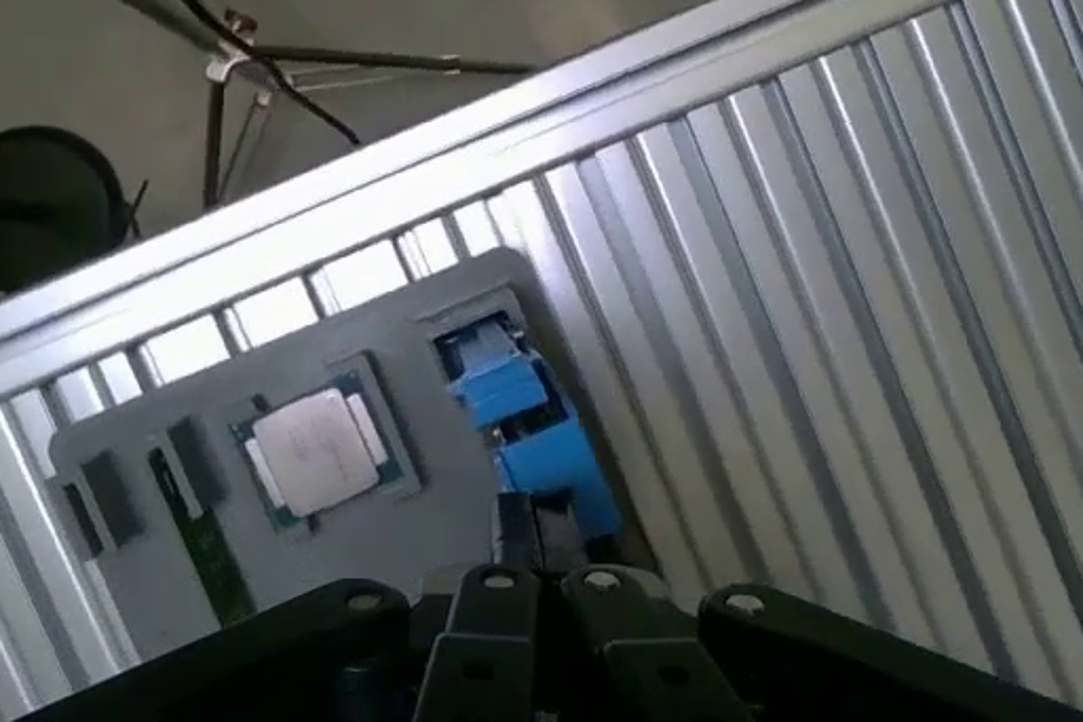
**Question:** To help a person at the camera spot the chip seen at (x=315, y=450), should I tell them it's right or left of the disk?
**Answer:** left

**Question:** Applying a synthetic depth-of-field filter focused right near the lens, which would lose less detail, the chip seen at (x=315, y=450) or the disk?
**Answer:** the disk

**Question:** If the chip seen at (x=315, y=450) were put where the disk is and the disk where the chip seen at (x=315, y=450) is, would the disk be moving away from the camera?
**Answer:** yes

**Question:** To pass between the chip seen at (x=315, y=450) and the disk without going around either, which side of the chip seen at (x=315, y=450) should the fingers skim past, left or right?
**Answer:** right

